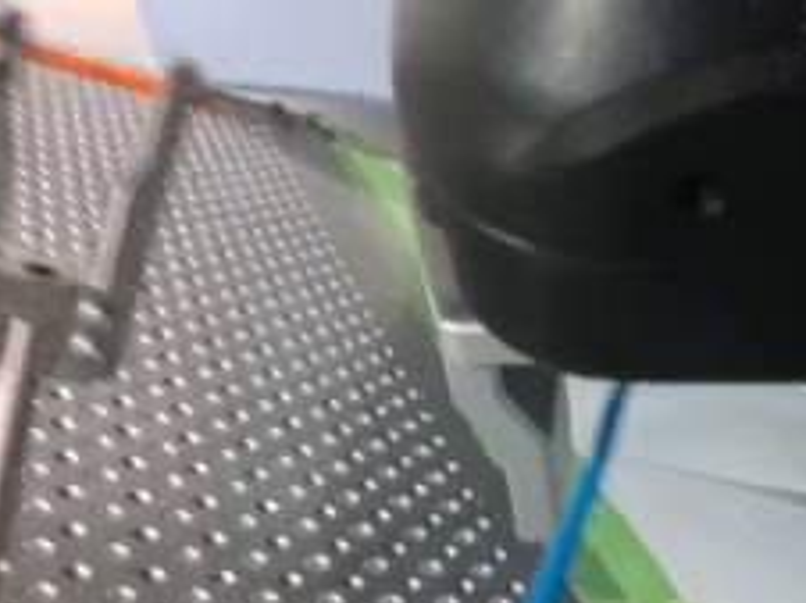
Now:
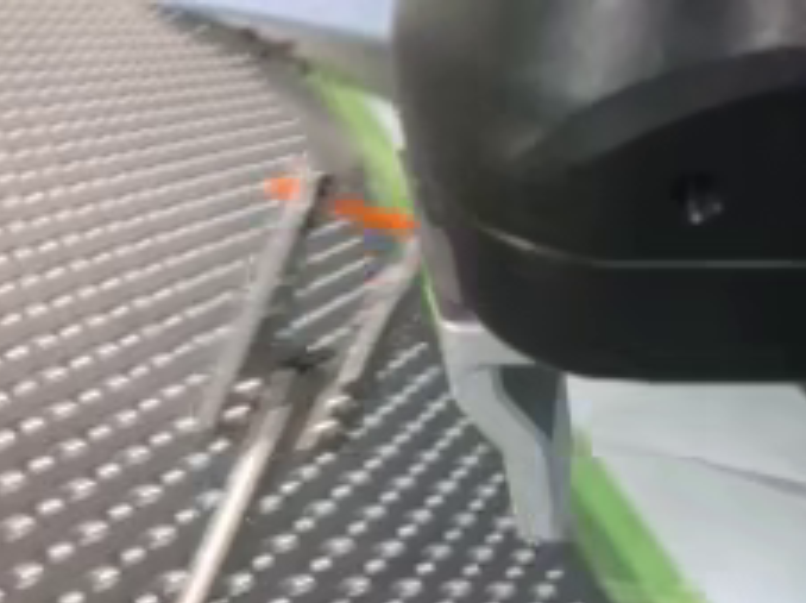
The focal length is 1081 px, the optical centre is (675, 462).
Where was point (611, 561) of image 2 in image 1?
[593, 578]
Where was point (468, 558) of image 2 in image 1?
[414, 572]
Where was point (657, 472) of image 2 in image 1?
[664, 489]
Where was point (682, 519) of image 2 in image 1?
[687, 534]
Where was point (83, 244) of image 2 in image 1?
hidden
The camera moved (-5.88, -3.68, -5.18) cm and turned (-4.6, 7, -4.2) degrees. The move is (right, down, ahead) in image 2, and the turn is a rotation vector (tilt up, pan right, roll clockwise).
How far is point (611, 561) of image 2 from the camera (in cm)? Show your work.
Match in image 1: (593, 578)
Lens distortion: small
Without the rotation = (593, 578) rotated by (4.6, -7, 4.2) degrees = (454, 481)
Disparity in x = 454 - 611 = -157 px
Pixels from centre = 454 - 675 = -221 px
Depth = (focal length · move right - pixels from centre · move ahead) / disparity = (1081 · (-5.88) - (-221) · (-5.18)) / (-157) = (-6356.28 - 1144.78) / (-157) = -7501.06 / (-157) = 47.8 cm
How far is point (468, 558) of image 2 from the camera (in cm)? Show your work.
Match in image 1: (414, 572)
Lens distortion: small
Without the rotation = (414, 572) rotated by (4.6, -7, 4.2) degrees = (266, 462)
Disparity in x = 266 - 468 = -202 px
Pixels from centre = 266 - 675 = -409 px
Depth = (focal length · move right - pixels from centre · move ahead) / disparity = (1081 · (-5.88) - (-409) · (-5.18)) / (-202) = (-6356.28 - 2118.62) / (-202) = -8474.9 / (-202) = 42.0 cm
